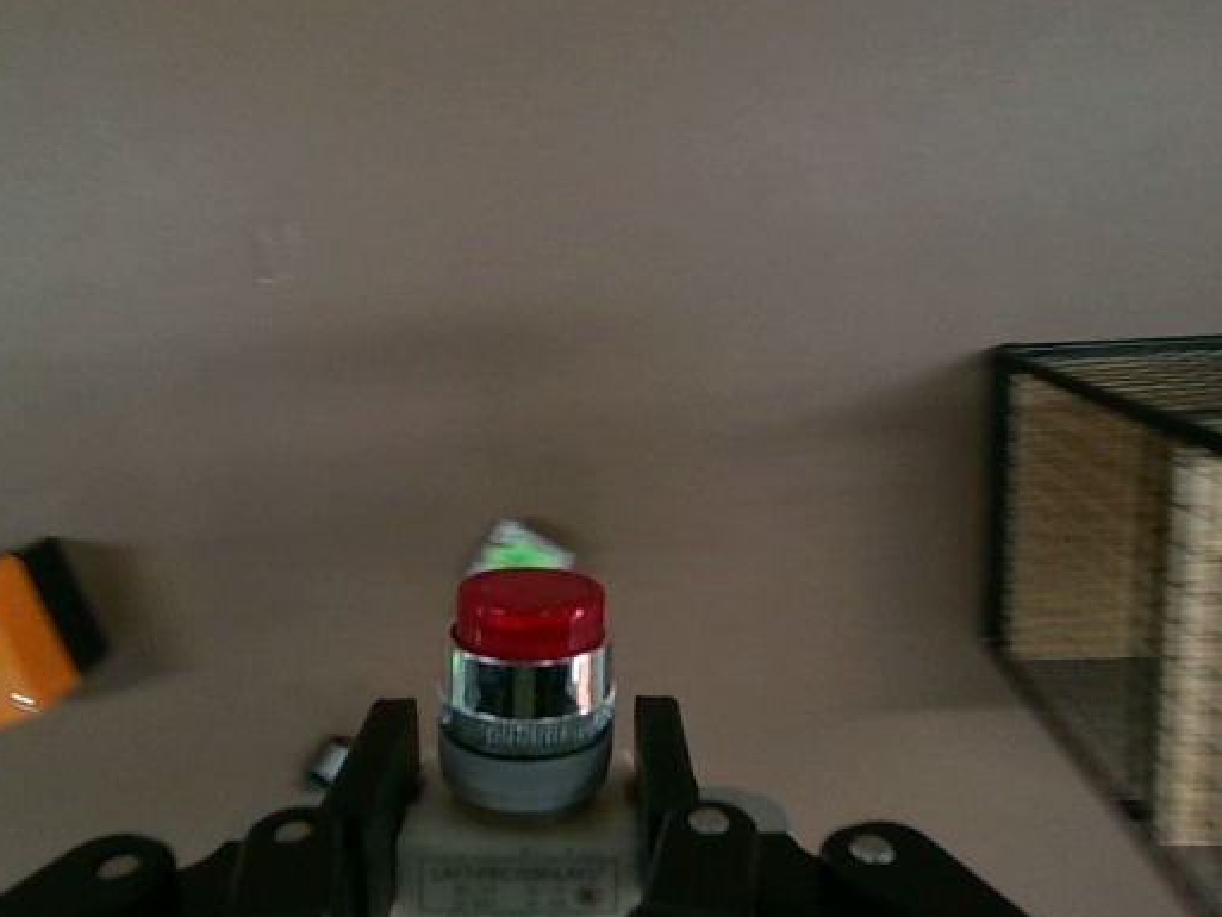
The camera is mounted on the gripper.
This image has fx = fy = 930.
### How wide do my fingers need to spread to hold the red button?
~22 millimetres.

